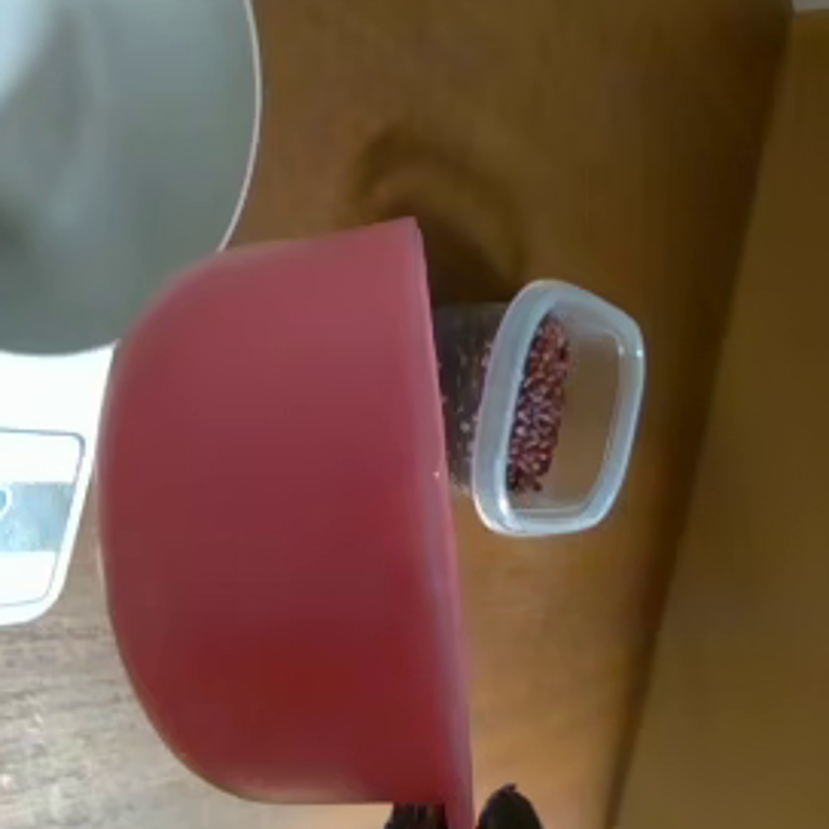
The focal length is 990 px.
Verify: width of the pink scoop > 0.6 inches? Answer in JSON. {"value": true}
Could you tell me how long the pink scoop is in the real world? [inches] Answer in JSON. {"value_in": 2}
